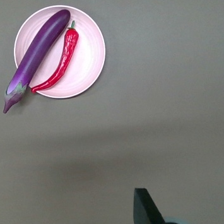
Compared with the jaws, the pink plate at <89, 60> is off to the right.
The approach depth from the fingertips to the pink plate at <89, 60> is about 39 centimeters.
